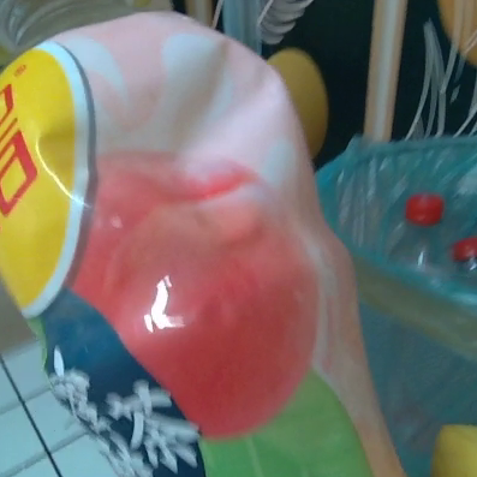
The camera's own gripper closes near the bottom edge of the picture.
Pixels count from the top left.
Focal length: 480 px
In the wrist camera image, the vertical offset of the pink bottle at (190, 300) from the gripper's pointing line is 0.040 m up.
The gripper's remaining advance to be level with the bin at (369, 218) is 0.347 m.
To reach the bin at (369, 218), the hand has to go right.
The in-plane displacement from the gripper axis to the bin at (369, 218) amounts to 0.161 m right and 0.069 m down.
